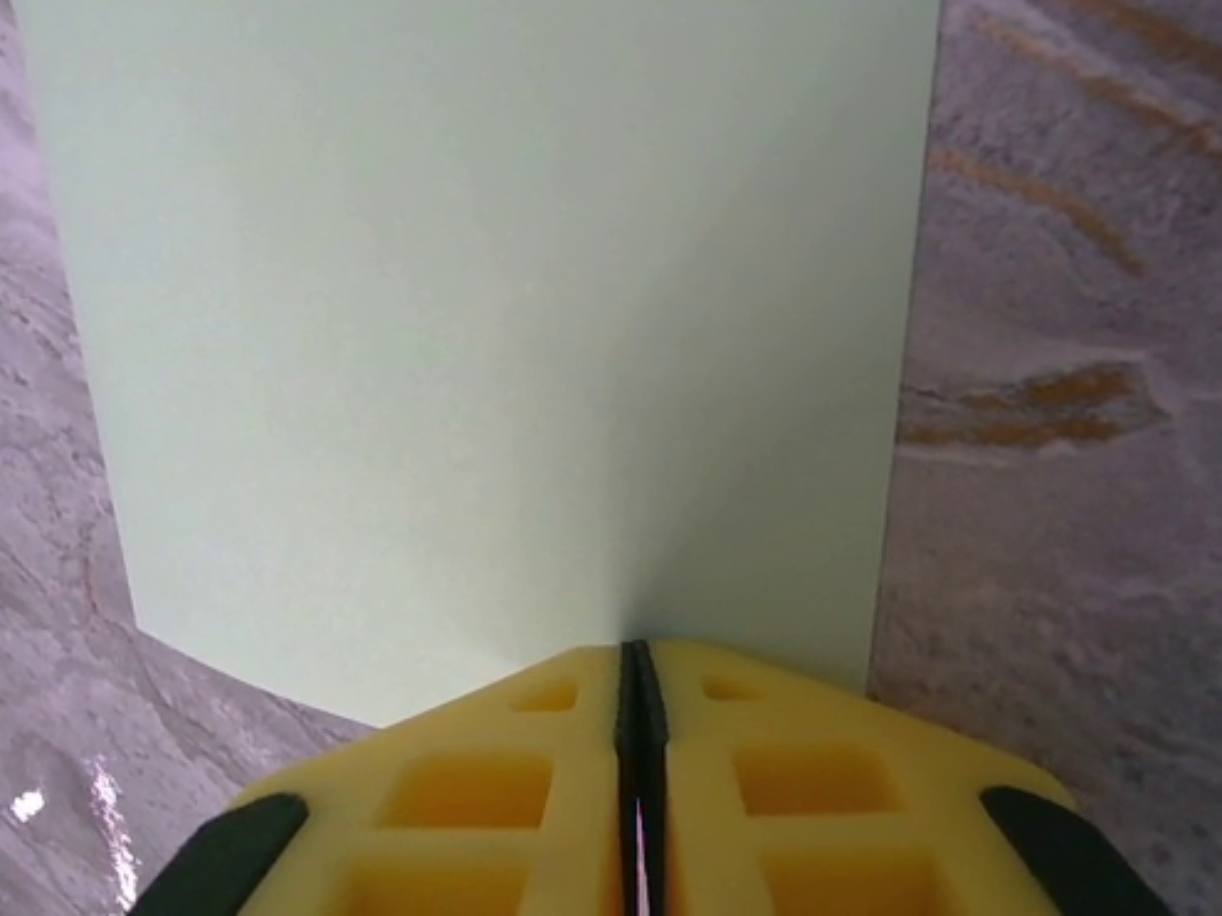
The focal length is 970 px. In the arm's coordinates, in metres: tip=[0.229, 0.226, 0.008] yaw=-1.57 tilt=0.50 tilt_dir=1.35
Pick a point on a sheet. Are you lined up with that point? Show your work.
Sheet: at (485, 176)
Spot straight below the gripper: (648, 686)
Error right in the picture ~ -0.014 m
Error up in the picture ~ 0.049 m
Picture right, in the arm's axes = (cos(yaw), sin(yaw)) = (cos(-1.57), sin(-1.57)) = (0.001, -1.000)
Picture up, in the arm's axes = (-sin(yaw), cos(yaw)) = (1.000, 0.001)
Move = error right * picture right + error up * picture up = -0.014 * (0.001, -1.000) + 0.049 * (1.000, 0.001) = (0.049, 0.014) m
Target = tip + move = (0.229, 0.226) + (0.049, 0.014) = (0.278, 0.240) m
Length of the move = sqrt(0.049**2 + 0.014**2) = 0.051 m
Lined up (within 0.02 m)? 0.051 >= 0.02, so no
